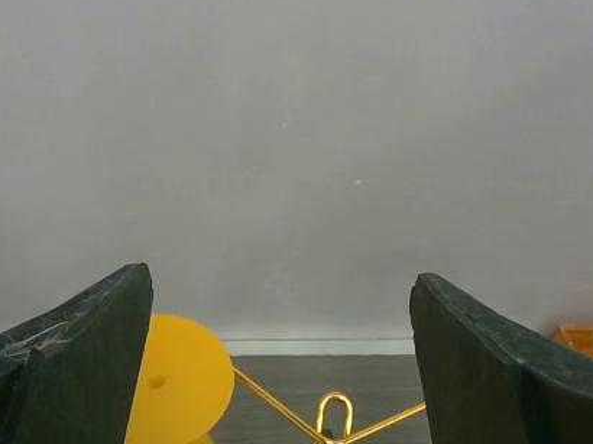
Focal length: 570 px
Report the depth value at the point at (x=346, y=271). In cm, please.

56.4 cm

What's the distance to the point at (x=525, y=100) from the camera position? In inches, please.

16.9 in

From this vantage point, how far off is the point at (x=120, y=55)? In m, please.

0.375 m

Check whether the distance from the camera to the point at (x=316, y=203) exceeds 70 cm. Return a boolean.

false

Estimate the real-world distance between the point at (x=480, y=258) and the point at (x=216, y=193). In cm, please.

27.3 cm

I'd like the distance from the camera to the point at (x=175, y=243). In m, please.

0.515 m

